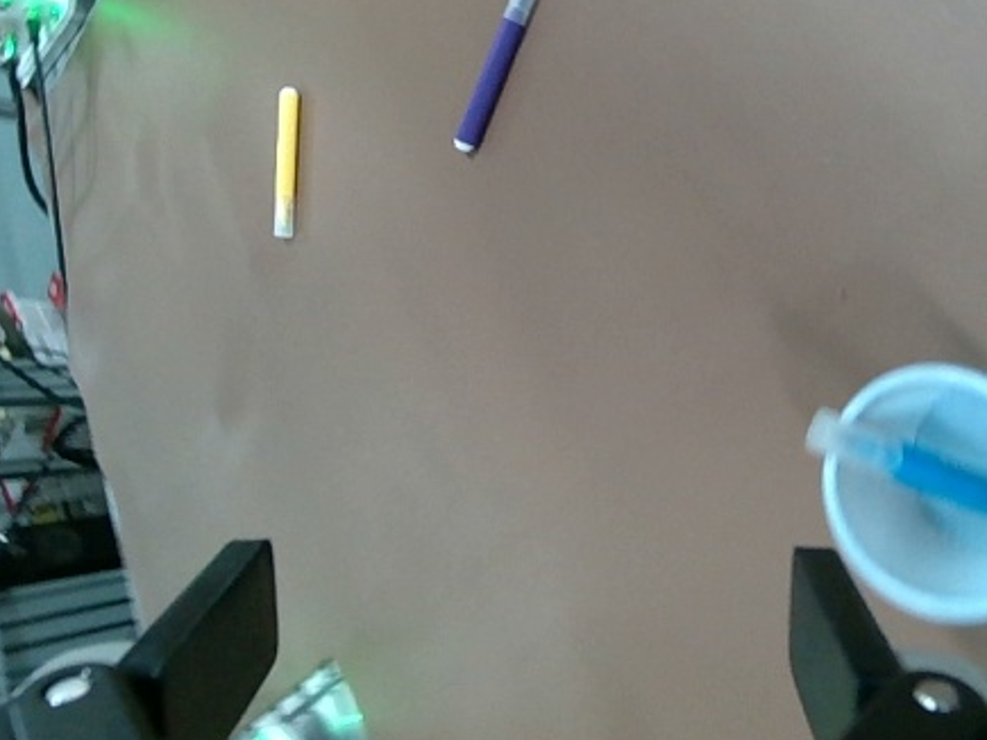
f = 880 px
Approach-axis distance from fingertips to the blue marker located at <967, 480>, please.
183 mm
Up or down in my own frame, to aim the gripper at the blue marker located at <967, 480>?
Down
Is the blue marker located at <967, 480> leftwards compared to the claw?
Nope
